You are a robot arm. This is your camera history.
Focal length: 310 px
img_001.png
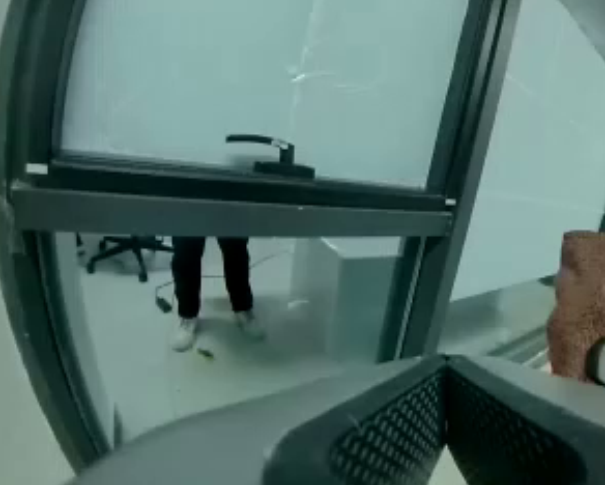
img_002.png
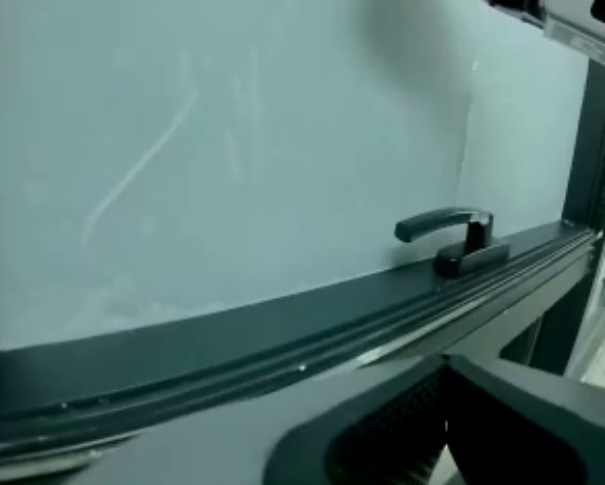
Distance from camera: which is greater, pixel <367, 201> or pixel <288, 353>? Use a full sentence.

Between pixel <367, 201> and pixel <288, 353>, the greater distance from the camera belongs to pixel <367, 201>.

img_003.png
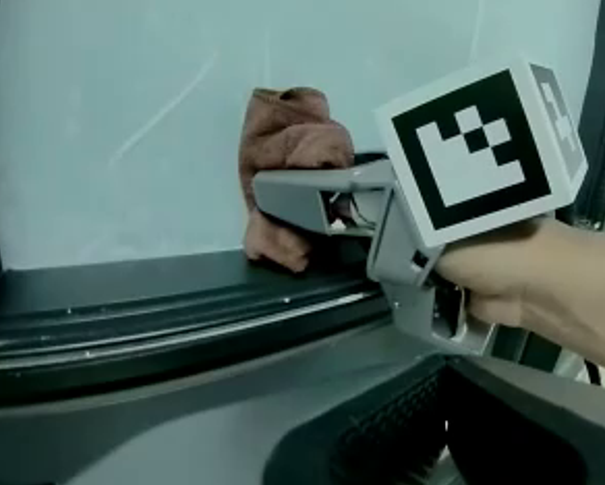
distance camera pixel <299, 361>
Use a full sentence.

The camera depth at pixel <299, 361> is 237 mm.

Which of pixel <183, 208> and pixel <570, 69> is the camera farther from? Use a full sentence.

Of pixel <183, 208> and pixel <570, 69>, the one sitting further away is pixel <570, 69>.

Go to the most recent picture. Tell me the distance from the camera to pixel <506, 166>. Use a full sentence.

Looking through the camera, pixel <506, 166> is about 97 mm away.

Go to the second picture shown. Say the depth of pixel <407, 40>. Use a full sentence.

Along the camera's viewing axis, pixel <407, 40> is 227 mm out.

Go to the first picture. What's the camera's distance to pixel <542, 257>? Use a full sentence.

The camera depth at pixel <542, 257> is 1164 mm.

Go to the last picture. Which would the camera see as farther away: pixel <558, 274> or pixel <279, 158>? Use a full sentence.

When pixel <558, 274> and pixel <279, 158> are compared by camera distance, the farther is pixel <279, 158>.

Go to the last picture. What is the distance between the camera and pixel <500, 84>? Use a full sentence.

In camera coordinates, pixel <500, 84> has a depth of 89 mm.

